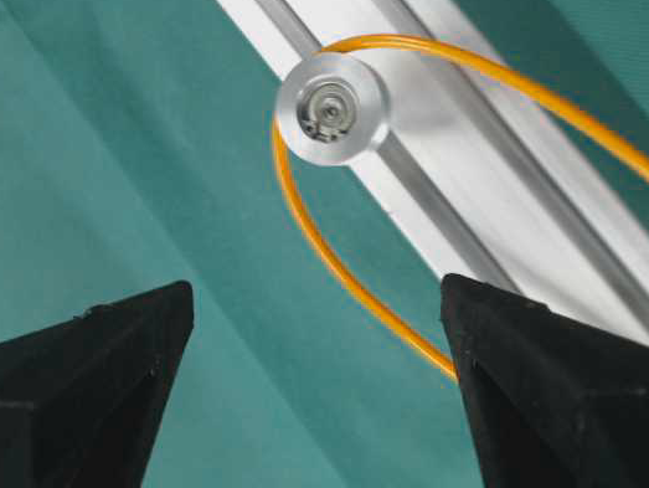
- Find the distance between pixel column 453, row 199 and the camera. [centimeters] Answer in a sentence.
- The camera sees pixel column 453, row 199 at a depth of 26.7 cm.
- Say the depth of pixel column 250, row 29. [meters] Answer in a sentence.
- Pixel column 250, row 29 sits 0.282 m from the camera.
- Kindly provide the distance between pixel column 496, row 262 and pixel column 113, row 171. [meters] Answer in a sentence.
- A straight line from pixel column 496, row 262 to pixel column 113, row 171 would be 0.165 m long.
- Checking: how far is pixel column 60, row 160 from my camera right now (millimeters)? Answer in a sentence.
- From the viewpoint of this photo, pixel column 60, row 160 is 345 mm away.
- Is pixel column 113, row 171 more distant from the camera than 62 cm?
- Nope.
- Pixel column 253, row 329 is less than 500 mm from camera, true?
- Yep.
